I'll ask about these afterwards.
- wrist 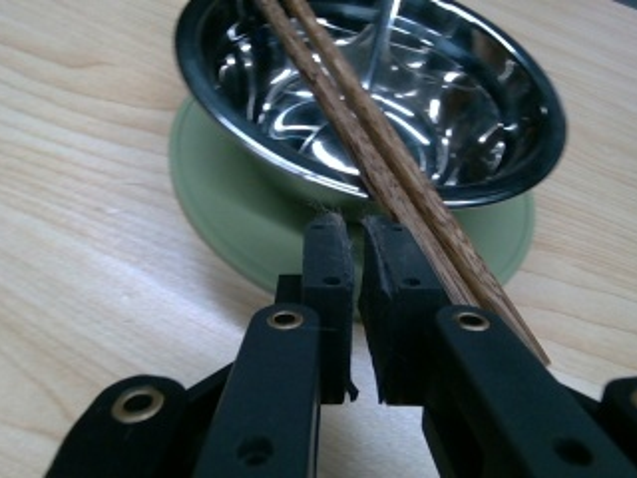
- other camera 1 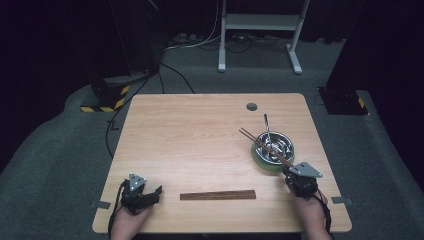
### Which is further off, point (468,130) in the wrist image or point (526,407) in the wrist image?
Point (468,130) in the wrist image.

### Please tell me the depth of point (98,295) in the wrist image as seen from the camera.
13.6 centimeters.

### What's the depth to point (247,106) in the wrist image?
17.0 centimeters.

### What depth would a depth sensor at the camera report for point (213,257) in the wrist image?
15.2 centimeters.

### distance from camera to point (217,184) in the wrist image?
16.6 centimeters.

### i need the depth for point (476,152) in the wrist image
17.2 centimeters.

